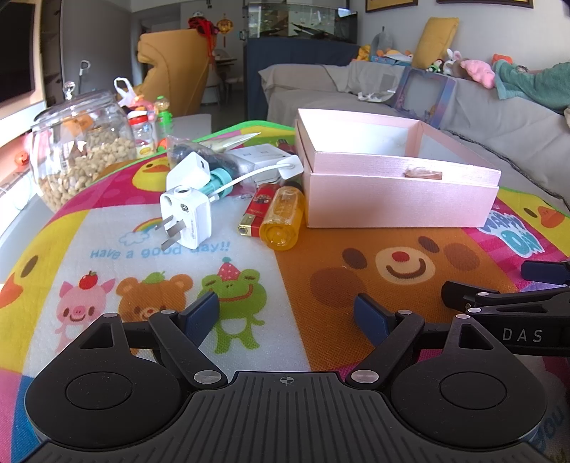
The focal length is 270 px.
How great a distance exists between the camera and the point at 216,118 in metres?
2.76

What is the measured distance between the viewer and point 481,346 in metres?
0.07

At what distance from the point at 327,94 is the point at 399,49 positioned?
0.70 meters

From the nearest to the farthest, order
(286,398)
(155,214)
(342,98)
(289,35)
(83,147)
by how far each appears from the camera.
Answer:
(286,398)
(155,214)
(83,147)
(342,98)
(289,35)

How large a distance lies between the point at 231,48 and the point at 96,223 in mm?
4696

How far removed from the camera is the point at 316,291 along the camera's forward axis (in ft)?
0.56

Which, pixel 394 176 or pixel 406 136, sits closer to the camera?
pixel 394 176

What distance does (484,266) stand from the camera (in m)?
0.19

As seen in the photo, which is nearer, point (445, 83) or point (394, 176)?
point (394, 176)

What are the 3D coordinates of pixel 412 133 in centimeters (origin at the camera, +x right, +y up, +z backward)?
(18.5, 14.9, -33.9)

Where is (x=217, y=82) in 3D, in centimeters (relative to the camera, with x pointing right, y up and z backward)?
(-97.7, 217.9, -327.4)

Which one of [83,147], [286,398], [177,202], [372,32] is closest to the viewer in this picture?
[286,398]

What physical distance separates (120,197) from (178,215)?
0.13 m

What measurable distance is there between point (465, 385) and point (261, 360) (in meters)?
0.10

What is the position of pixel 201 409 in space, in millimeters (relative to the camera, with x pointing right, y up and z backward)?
(-19, -38, -47)

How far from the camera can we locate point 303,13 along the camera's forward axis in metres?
1.80

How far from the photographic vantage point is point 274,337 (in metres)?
0.14

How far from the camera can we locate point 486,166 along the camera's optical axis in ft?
0.71

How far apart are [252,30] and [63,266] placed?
2342 millimetres

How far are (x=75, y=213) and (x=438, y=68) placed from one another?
4.990 feet

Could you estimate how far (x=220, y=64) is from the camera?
3.35 meters

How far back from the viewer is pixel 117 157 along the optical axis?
17.97 inches

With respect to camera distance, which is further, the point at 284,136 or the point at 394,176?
the point at 284,136
